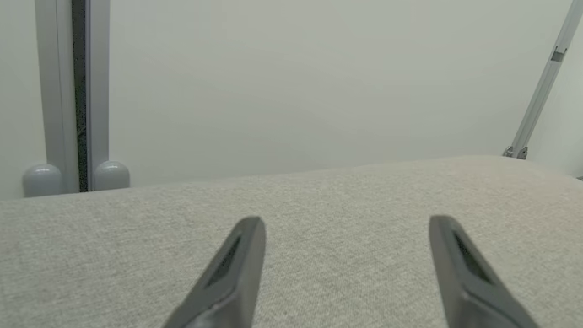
Q1. For this image, determine the depth of pixel column 64, row 310. Reply in plain English.
A1. Measured from the camera, pixel column 64, row 310 is 15.5cm away.

Q2. For this image, determine the depth of pixel column 132, row 230. Reply in plain English.
A2. Measured from the camera, pixel column 132, row 230 is 21.6cm away.

Q3. For this image, determine the depth of pixel column 290, row 151. Reply in plain English.
A3. Measured from the camera, pixel column 290, row 151 is 70.4cm away.

Q4. For this image, determine the depth of pixel column 294, row 281. Reply in plain English.
A4. Measured from the camera, pixel column 294, row 281 is 18.5cm away.

Q5. For this image, determine the depth of pixel column 48, row 210. Reply in plain English.
A5. Measured from the camera, pixel column 48, row 210 is 23.0cm away.

Q6. For this image, determine the depth of pixel column 450, row 199. Reply in plain English.
A6. Measured from the camera, pixel column 450, row 199 is 31.1cm away.

